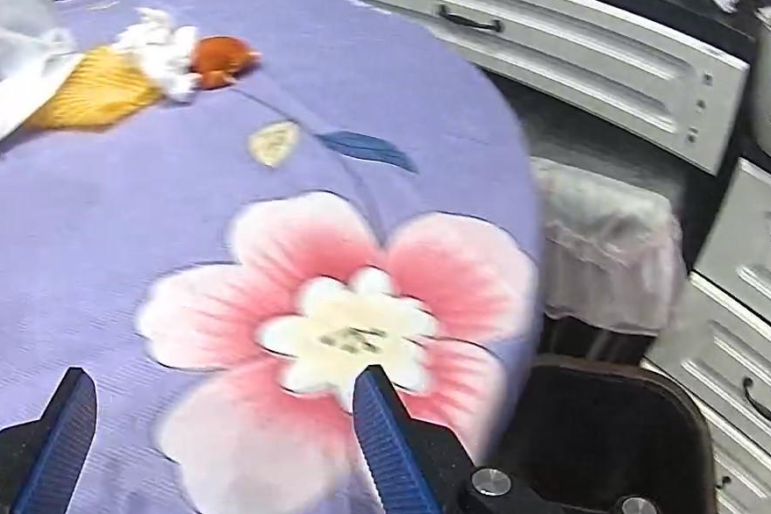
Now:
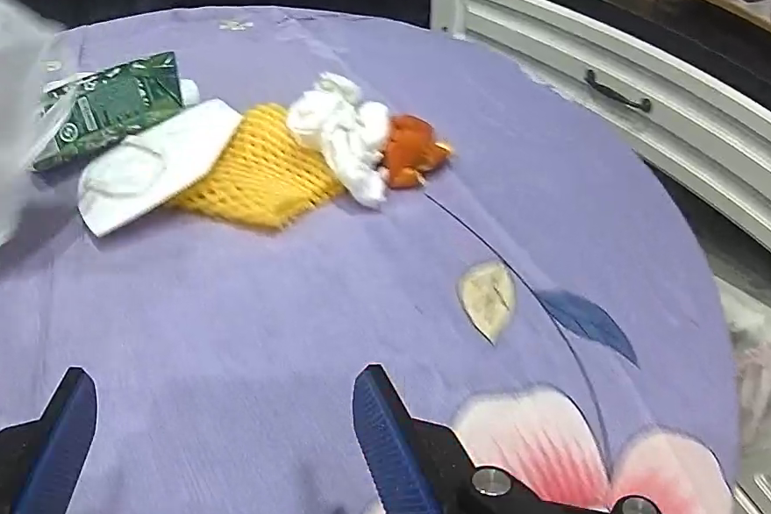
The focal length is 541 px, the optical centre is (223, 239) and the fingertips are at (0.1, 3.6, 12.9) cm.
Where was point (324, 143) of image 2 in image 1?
[137, 57]
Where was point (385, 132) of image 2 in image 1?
[193, 46]
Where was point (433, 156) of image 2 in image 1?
[240, 61]
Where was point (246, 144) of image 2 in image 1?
[84, 73]
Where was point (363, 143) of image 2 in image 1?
[173, 54]
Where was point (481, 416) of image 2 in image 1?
[256, 215]
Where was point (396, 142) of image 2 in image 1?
[201, 52]
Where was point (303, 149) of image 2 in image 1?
[129, 69]
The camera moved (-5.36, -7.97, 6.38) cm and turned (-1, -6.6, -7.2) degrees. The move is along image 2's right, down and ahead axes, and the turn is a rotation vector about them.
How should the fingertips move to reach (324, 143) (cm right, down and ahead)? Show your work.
Match in image 1: (137, 57)
Lens distortion: small
Corrected for the turn = (137, 57) rotated by (1, 6.6, 7.2) degrees = (223, 43)
Shift in x = 223 − 324 = -101 px
Pixels from centre = 223 − 223 = 0 px
Depth = (focal length × move right − pixels from centre × move ahead) / shift = (541 × (-5.36) − 0 × 6.38) / (-101) = (-2899.76 − 0) / (-101) = -2899.76 / (-101) = 28.7 cm
Right of the camera ≈ 5.5 cm
Down from the camera ≈ -5.2 cm
Offset = (right, down, depth) − fingertips = (5.5, -5.2, 28.7) − (0.1, 3.6, 12.9) = (5.4, -8.8, 15.8) cm
Between the fingers? no
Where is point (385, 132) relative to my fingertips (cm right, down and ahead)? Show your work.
Match in image 1: (193, 46)
Lens distortion: too large to triangulate
Depth by eye ≈ 29.0 cm
Right of the camera ≈ 9.1 cm
Down from the camera ≈ -6.0 cm
Offset = (right, down, depth) − fingertips = (9.1, -6.0, 29.0) − (0.1, 3.6, 12.9) = (9.0, -9.6, 16.1) cm
Between the fingers? no
